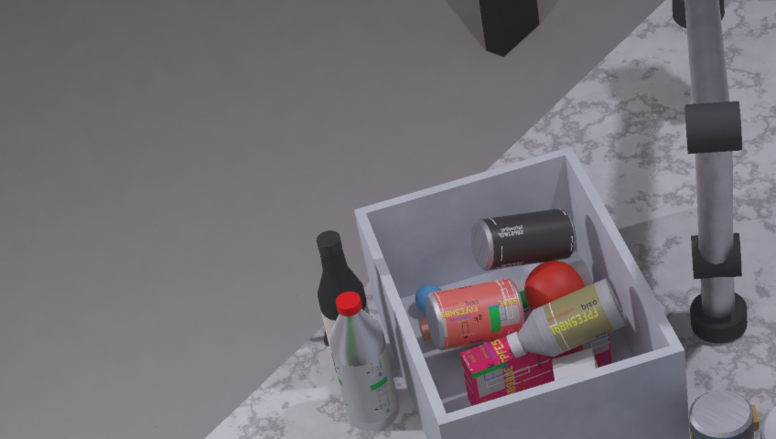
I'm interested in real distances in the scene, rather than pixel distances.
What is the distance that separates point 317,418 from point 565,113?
66.3cm

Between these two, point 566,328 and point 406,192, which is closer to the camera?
point 566,328

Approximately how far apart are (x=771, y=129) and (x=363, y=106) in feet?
4.572

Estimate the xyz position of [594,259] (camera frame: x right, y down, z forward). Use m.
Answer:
(0.272, 0.053, 2.467)

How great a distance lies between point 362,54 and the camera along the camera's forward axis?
4.078 meters

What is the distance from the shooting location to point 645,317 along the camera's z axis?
2.266 m

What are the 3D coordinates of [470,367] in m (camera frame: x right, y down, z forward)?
(0.102, 0.183, 2.312)

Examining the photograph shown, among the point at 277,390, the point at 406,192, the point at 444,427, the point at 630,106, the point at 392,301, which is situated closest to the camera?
the point at 444,427

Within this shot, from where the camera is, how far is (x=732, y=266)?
2.316m

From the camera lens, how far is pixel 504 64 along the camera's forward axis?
397.7cm

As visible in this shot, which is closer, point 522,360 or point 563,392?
point 563,392

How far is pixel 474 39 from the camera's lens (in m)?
4.057

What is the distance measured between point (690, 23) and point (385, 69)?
1.786 metres

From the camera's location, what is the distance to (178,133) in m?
3.970

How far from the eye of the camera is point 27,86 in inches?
164.35

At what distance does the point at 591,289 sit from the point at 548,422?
7.16 inches

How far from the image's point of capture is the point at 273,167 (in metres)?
3.838
